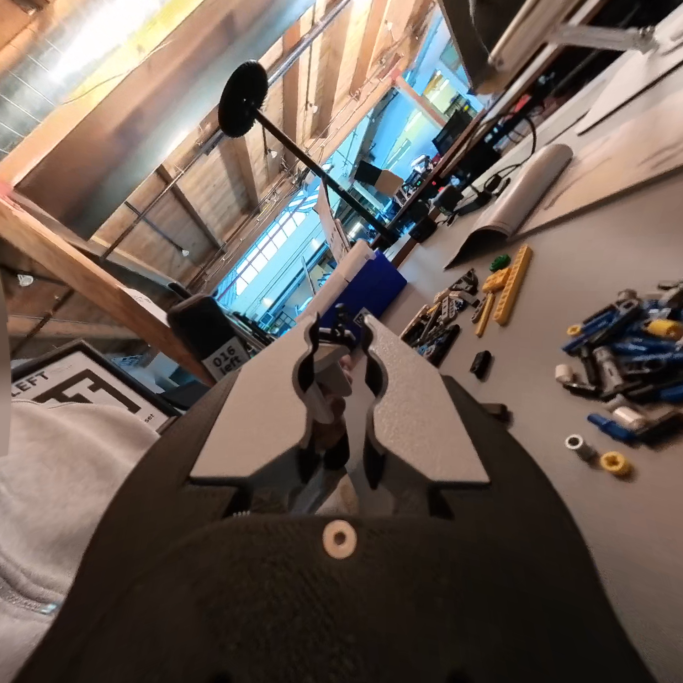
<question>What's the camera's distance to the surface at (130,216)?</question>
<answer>372.3 centimeters</answer>
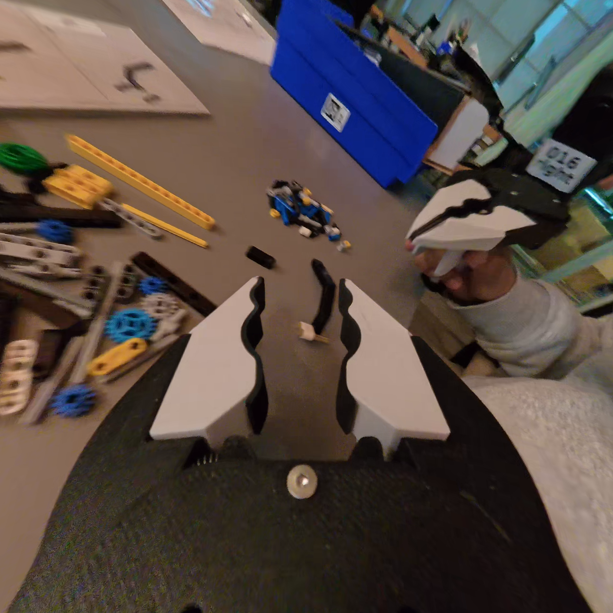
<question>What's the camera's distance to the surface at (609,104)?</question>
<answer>17.2 centimeters</answer>
